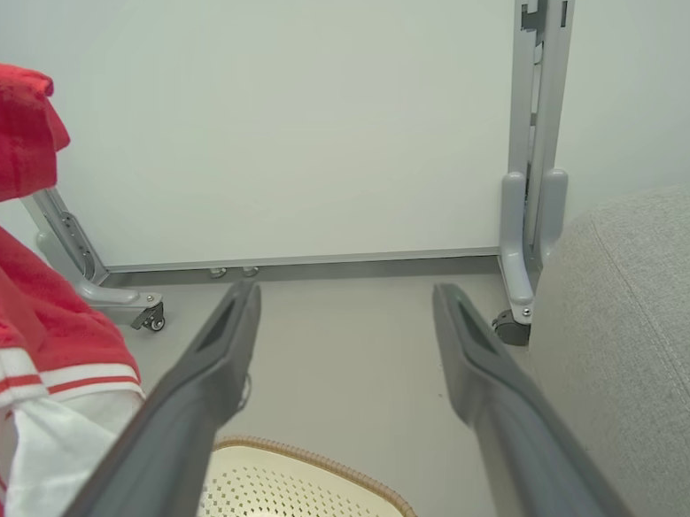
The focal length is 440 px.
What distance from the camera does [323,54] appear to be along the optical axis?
0.713 m

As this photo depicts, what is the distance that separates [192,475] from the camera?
70 millimetres

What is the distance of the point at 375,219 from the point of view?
87.6 centimetres

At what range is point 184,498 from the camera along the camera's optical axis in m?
0.066

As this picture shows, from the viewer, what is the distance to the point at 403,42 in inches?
27.05

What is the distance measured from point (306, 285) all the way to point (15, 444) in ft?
2.801

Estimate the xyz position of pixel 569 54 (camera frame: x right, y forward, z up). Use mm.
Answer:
(341, 661, 310)

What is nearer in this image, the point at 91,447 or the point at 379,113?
the point at 91,447

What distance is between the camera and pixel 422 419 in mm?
672

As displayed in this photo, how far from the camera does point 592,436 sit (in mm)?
361

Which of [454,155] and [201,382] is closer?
[201,382]

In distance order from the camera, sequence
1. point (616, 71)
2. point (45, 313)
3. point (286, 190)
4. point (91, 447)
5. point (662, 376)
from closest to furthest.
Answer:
point (91, 447)
point (45, 313)
point (662, 376)
point (616, 71)
point (286, 190)

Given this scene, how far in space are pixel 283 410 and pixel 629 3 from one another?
0.807 m

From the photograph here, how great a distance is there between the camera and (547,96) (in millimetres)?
702

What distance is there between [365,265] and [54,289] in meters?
0.848

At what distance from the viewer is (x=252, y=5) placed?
0.683 meters

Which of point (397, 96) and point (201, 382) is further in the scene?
point (397, 96)

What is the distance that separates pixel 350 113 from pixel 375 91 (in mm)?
57

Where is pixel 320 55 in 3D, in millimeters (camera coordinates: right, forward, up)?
(-41, 714, 336)

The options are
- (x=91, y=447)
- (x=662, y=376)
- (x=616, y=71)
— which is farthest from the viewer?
(x=616, y=71)

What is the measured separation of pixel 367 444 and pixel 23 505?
57.3 centimetres

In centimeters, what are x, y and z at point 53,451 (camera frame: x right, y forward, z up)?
(-9.9, 14.2, -6.6)

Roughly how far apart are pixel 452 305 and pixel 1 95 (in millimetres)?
204
